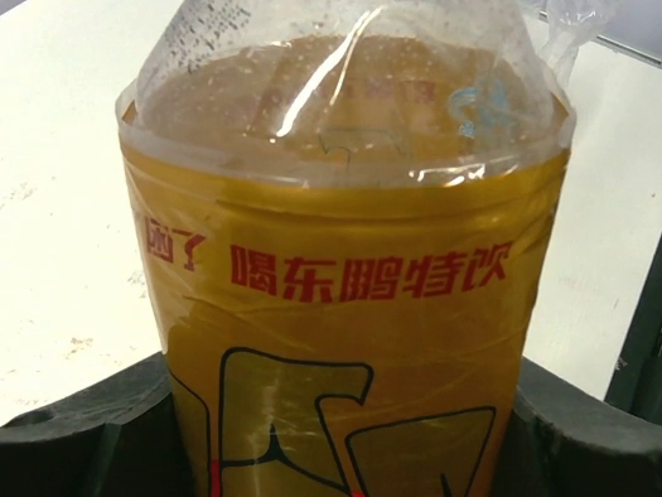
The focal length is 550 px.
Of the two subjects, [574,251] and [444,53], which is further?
[574,251]

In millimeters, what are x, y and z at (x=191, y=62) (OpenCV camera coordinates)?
(-17, -23, 70)

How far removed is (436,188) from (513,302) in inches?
0.92

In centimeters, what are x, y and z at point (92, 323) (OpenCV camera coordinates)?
(-17.7, 5.6, 41.8)

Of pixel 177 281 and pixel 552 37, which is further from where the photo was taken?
pixel 552 37

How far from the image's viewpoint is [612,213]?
0.48 metres

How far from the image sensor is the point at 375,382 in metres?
0.07

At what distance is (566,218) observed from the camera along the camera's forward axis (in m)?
0.48

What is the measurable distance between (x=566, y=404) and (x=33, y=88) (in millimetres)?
599

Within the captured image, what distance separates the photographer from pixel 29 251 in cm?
45.1

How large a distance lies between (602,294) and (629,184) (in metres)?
0.13

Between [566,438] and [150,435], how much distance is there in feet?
0.20

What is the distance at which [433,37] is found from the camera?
0.07 metres

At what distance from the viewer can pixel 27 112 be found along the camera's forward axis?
534mm

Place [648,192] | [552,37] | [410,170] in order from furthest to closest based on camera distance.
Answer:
[648,192], [552,37], [410,170]

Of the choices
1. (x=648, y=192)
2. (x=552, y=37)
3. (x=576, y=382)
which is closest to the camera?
(x=576, y=382)

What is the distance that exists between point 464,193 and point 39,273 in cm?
45.1

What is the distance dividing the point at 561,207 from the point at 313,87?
0.47 metres

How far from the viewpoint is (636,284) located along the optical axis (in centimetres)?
44.3

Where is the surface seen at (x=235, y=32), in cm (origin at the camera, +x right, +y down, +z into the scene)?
(-1.2, -2.8, 7.1)

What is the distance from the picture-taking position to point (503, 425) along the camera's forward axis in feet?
0.27

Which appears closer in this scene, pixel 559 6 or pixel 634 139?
pixel 559 6

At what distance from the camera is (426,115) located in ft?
0.21
